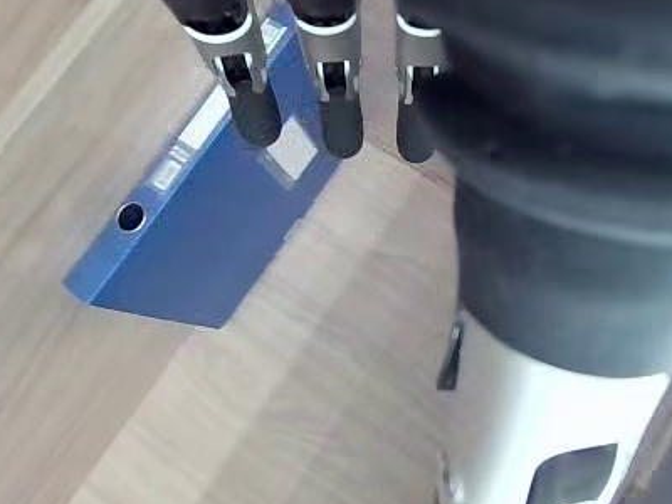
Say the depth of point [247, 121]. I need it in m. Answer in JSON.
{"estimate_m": 0.18}
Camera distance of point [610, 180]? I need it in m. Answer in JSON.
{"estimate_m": 0.07}
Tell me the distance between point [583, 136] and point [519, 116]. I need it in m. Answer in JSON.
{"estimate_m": 0.01}
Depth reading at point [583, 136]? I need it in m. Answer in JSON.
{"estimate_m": 0.08}
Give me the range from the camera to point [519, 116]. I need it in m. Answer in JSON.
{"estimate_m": 0.08}
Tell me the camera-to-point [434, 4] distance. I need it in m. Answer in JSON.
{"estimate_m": 0.08}
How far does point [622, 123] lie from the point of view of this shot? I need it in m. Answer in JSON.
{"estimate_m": 0.07}
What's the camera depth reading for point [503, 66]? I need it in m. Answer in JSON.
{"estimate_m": 0.08}
